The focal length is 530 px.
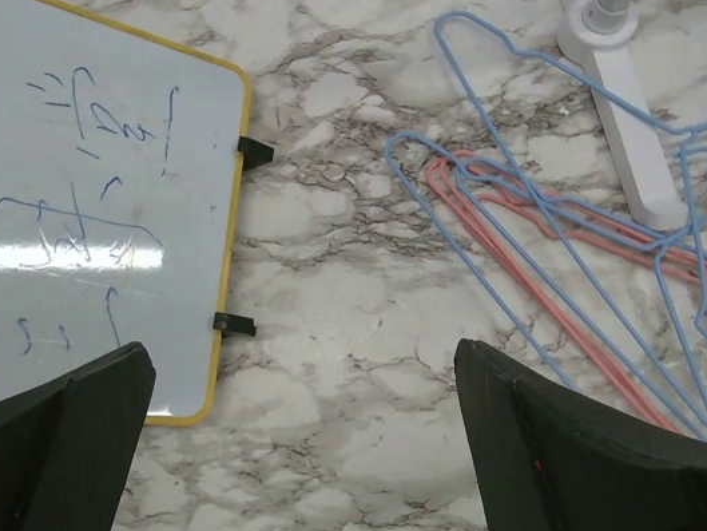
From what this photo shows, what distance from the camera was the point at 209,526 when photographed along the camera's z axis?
15.43 inches

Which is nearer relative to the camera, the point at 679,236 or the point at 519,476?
the point at 519,476

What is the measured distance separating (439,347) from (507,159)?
6.69 inches

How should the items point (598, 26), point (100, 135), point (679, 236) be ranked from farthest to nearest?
point (598, 26), point (679, 236), point (100, 135)

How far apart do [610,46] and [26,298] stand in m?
0.488

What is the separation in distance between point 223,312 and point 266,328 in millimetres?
44

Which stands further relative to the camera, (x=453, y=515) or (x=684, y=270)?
(x=684, y=270)

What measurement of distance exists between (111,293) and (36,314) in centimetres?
5.0

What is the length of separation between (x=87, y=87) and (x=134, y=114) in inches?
1.45

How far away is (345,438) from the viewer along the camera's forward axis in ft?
1.326

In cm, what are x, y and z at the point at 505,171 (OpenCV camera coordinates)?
(12.8, -7.8, 45.0)

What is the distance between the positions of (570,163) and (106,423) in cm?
42.9

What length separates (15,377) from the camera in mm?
326

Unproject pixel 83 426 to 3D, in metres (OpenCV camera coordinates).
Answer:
(-0.055, 0.032, 0.102)

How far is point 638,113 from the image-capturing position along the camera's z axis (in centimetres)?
43.1

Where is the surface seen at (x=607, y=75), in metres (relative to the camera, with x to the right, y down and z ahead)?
(0.209, -0.156, 0.444)

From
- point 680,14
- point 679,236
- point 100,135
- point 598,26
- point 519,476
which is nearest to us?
point 519,476

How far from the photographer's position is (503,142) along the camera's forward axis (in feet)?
1.492

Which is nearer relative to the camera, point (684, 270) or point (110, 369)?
point (110, 369)

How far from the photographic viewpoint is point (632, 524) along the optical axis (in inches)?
2.57

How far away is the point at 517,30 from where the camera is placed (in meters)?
0.483

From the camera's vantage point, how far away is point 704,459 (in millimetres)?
66

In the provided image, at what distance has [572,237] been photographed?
0.433 m
